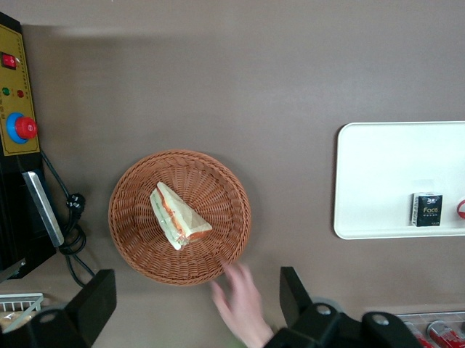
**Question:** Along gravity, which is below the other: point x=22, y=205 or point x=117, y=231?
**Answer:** point x=117, y=231

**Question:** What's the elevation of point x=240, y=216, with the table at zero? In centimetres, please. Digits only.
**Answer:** 4.0

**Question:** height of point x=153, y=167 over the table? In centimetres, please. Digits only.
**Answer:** 2.9

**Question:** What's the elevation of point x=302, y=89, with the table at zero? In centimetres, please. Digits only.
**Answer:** 0.0

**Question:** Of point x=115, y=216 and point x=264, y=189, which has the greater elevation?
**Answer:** point x=115, y=216

